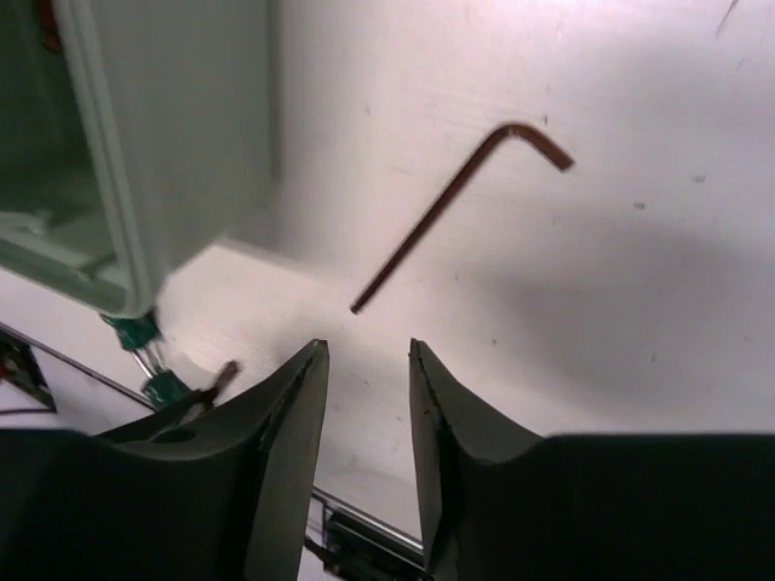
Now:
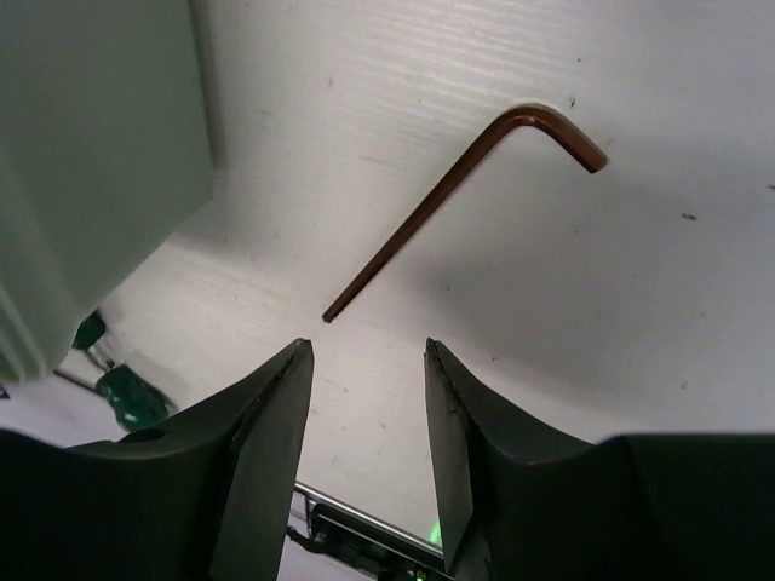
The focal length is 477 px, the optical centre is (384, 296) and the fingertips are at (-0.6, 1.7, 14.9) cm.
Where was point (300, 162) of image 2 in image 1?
[340, 173]
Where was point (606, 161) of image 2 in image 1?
[572, 161]
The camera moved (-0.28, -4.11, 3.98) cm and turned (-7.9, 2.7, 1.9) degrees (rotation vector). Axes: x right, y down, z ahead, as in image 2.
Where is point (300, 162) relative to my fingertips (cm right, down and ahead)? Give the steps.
In image 1: (340, 173)
Lens distortion: small
With the camera's turn undone = (340, 173) rotated by (7.9, -2.7, -1.9) degrees = (309, 101)
Shift in y = 101 - 162 = -61 px
Pixels from centre = 101 - 296 = -195 px
Depth = (focal length × move down - pixels from centre × move ahead) / shift = (477 × (-4.11) - (-195) × 3.98) / (-61) = (-1960.47 - (-776.1)) / (-61) = -1184.37 / (-61) = 19.4 cm
Right of the camera = (x - centre x) × depth / focal length = (300 - 384) × 19.4 / 477 = -3.4 cm
Down from the camera = (y - centre y) × depth / focal length = (162 - 296) × 19.4 / 477 = -5.4 cm
From the fingertips = (right, down, depth) - fingertips = (-3.4, -5.4, 19.4) - (-0.6, 1.7, 14.9) = (-2.8, -7.1, 4.5) cm
Would the fingertips close on that exact spot? no
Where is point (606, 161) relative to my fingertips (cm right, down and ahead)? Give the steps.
In image 1: (572, 161)
Lens distortion: small
With the camera's turn undone = (572, 161) rotated by (7.9, -2.7, -1.9) degrees = (549, 84)
Shift in y = 84 - 161 = -77 px
Pixels from centre = 84 - 296 = -212 px
Depth = (focal length × move down - pixels from centre × move ahead) / shift = (477 × (-4.11) - (-212) × 3.98) / (-77) = (-1960.47 - (-843.76)) / (-77) = -1116.71 / (-77) = 14.5 cm
Right of the camera = (x - centre x) × depth / focal length = (606 - 384) × 14.5 / 477 = 6.7 cm
Down from the camera = (y - centre y) × depth / focal length = (161 - 296) × 14.5 / 477 = -4.1 cm
From the fingertips = (right, down, depth) - fingertips = (6.7, -4.1, 14.5) - (-0.6, 1.7, 14.9) = (7.3, -5.8, -0.4) cm
Would the fingertips close on that exact spot? no
